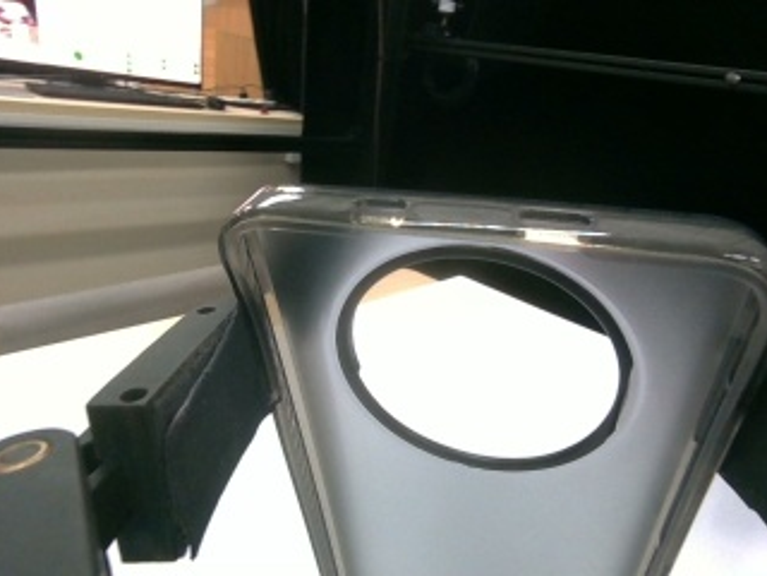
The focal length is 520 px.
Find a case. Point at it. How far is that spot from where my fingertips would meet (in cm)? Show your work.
Where the fingertips would meet: pixel (461, 322), depth ≈ 11.4 cm
Case: pixel (423, 505), depth ≈ 9.6 cm
Forward = object depth − fingertip depth = 9.6 − 11.4 = -1.8 cm
Right of the fingertips ≈ -0.9 cm
Down from the fingertips ≈ 3.3 cm
Distance = √(forward² + right² + down²) = √((-1.8)² + (-0.9)² + 3.3²) = 3.9 cm
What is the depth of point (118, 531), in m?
0.066
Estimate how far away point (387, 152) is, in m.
1.570
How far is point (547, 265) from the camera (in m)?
0.066
